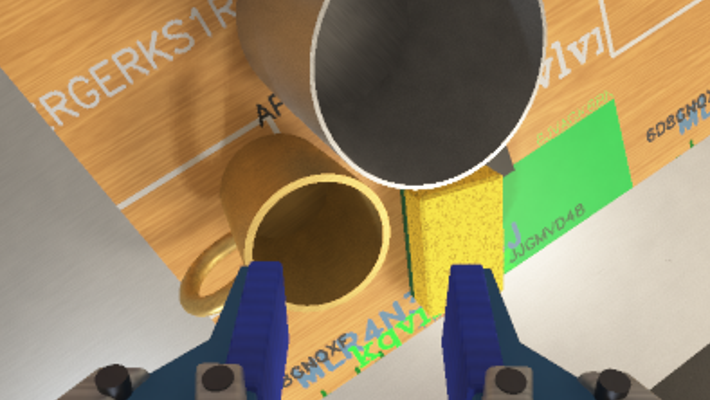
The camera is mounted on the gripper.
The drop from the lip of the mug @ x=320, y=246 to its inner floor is 0.073 metres.
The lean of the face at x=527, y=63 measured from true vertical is 0 degrees.
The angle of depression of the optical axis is 59 degrees.
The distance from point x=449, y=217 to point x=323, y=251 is 0.079 metres.
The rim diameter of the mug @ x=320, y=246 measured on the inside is 0.064 metres.
